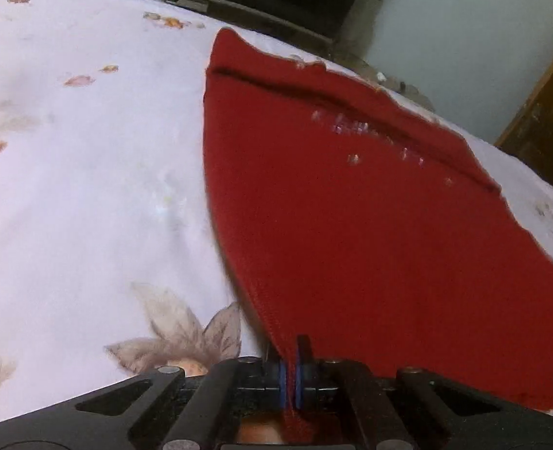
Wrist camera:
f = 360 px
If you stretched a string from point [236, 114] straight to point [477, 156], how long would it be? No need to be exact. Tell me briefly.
That's roughly 559 millimeters.
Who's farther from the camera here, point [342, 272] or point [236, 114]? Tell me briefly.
Point [236, 114].
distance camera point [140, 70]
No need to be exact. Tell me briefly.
It's 296 millimeters away.
